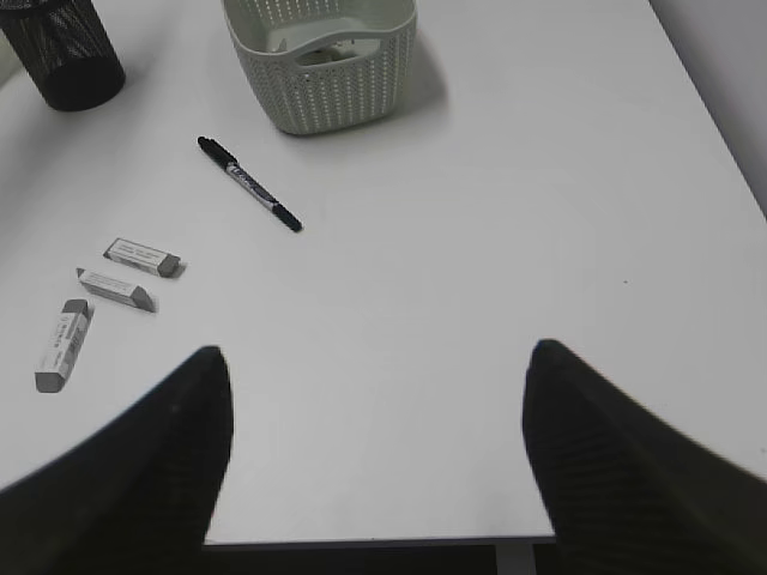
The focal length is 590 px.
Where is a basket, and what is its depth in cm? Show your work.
Location: (326, 62)
Opposite edges: (242, 67), (409, 67)
Apparent size = 409 - 242 = 167 px
Real size: about 13.7 cm
Depth = focal length * real size / apparent size = 590 * 13.7 / 167 = 48.4 cm
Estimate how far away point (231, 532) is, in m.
0.322
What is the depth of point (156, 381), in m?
0.380
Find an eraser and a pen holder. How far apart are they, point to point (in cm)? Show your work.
Eraser: at (60, 358), depth: about 38.4 cm
Pen holder: at (56, 36), depth: about 50.0 cm
Difference in the image plane: about 26.2 cm
Depth difference = 50.0 - 38.4 = 11.6 cm
Total distance = sqrt(difference in the image plane^2 + depth difference^2) = sqrt(26.2^2 + 11.6^2) = 28.7 cm
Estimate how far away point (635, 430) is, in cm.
8.5
